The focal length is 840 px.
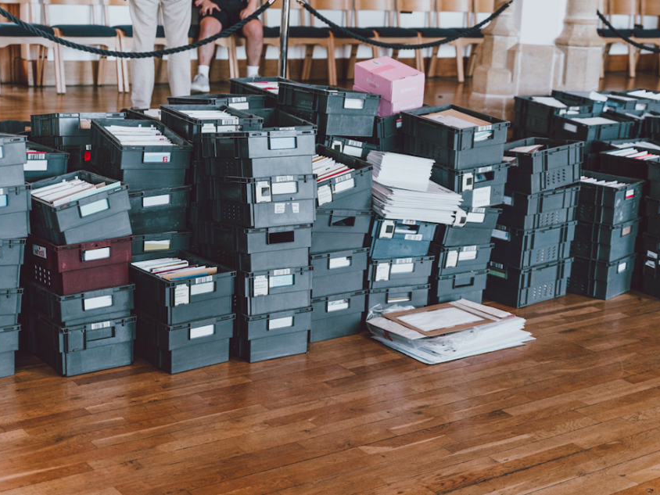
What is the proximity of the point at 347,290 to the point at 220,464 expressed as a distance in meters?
1.46

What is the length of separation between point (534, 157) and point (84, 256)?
2.45 meters

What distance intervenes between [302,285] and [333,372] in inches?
17.2

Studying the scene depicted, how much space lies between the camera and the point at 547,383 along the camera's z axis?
3.66m

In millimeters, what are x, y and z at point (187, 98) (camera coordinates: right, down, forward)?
(-801, -834, 4739)

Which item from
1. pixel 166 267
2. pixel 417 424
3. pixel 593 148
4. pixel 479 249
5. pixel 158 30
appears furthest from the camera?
pixel 158 30

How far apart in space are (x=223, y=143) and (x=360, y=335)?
1.19m

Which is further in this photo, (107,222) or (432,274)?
(432,274)

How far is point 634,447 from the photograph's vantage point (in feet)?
10.1

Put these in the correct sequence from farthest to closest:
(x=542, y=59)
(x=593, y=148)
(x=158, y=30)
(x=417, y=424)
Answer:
(x=158, y=30)
(x=542, y=59)
(x=593, y=148)
(x=417, y=424)

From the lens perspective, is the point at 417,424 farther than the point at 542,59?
No

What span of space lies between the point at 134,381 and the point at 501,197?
217 centimetres

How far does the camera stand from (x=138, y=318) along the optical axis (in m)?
3.72

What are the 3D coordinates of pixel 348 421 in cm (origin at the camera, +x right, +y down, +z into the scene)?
(7, 67, 323)

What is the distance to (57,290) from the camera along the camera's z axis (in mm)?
3513

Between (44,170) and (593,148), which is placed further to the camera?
(593,148)

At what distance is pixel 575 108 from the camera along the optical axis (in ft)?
20.0

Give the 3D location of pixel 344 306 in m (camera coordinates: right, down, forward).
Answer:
(0.07, 0.29, 4.14)

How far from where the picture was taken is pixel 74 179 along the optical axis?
3.87 m

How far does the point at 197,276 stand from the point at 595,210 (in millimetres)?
2494

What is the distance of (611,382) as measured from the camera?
3.68m

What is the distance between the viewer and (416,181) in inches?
170

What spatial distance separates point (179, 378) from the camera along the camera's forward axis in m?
3.56
